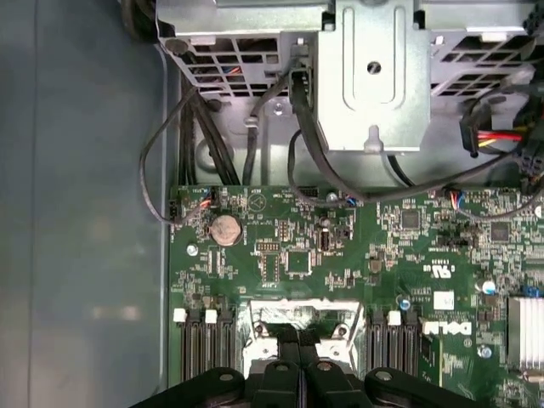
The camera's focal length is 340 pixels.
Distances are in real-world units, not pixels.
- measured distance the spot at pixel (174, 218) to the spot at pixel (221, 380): 5.4 inches
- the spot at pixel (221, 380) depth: 4.1 inches
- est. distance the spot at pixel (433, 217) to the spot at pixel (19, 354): 8.8 inches
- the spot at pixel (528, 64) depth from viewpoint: 7.0 inches
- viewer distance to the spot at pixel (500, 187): 8.7 inches
